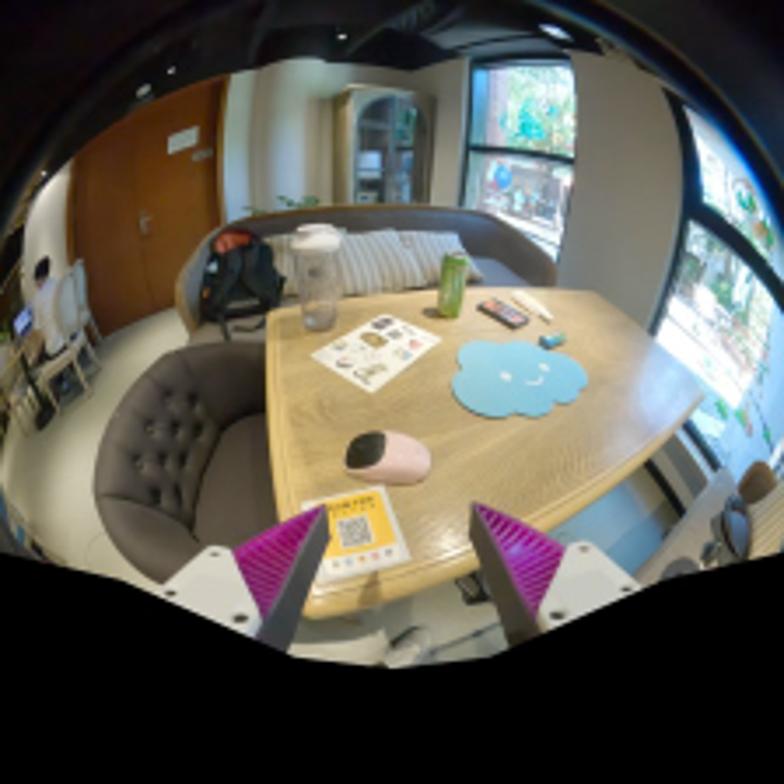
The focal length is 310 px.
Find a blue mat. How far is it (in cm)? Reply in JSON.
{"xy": [523, 379], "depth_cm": 51.9}
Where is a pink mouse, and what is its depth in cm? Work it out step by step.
Position in the image: (386, 456)
Opposite edges: (348, 458), (428, 458)
Size in the image = 428 − 348 = 80 px
Real size ≈ 9.7 cm
Depth = focal length × real size / size in the image = 310 × 9.7 / 80 = 37.6 cm
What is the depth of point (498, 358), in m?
0.565
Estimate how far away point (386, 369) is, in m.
0.523
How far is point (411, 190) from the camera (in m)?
2.655
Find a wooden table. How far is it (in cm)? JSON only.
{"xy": [526, 439], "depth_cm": 41.8}
